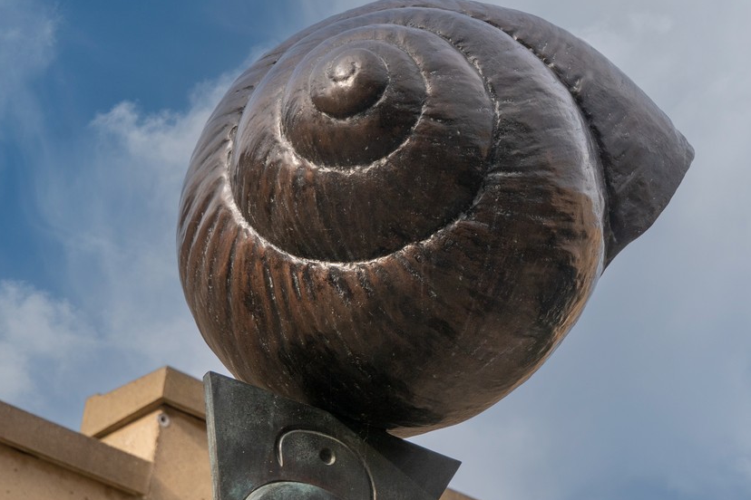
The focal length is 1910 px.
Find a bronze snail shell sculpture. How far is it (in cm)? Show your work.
Pixel: (417, 206)
Opposite edges: (195, 312), (644, 98)
Size in the image = √((644 − 195)² + (312 − 98)²) = 497 px
True size ≈ 94.0 cm
Distance from the camera = focal length × true size ÷ size in the image = 1910 × 94.0 ÷ 497 = 361.2 cm
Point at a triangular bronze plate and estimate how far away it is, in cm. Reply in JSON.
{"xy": [320, 462], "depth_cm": 365.9}
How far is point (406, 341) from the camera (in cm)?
354.4
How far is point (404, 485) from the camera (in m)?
3.775
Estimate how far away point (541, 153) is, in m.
3.595
